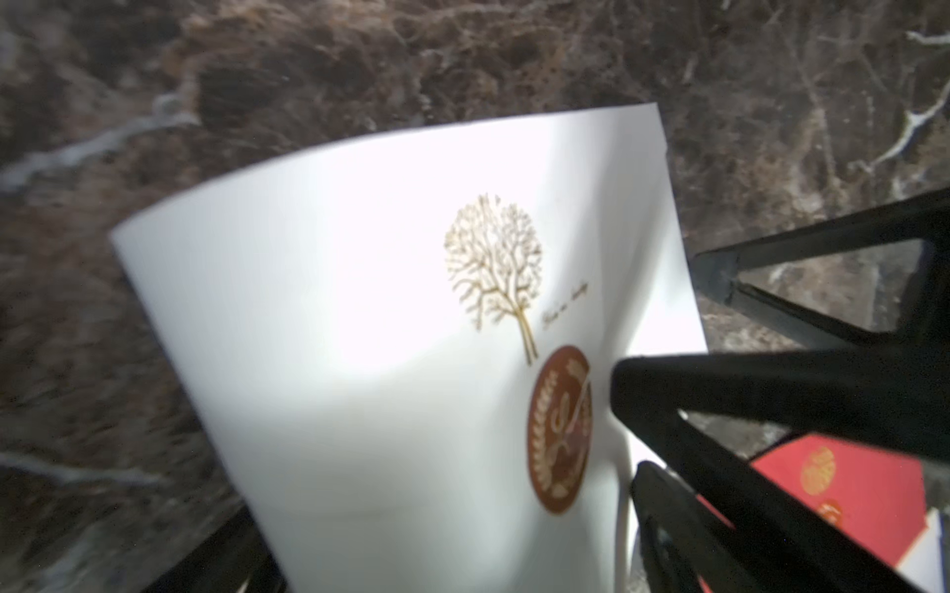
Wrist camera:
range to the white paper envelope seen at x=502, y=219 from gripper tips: 7 centimetres
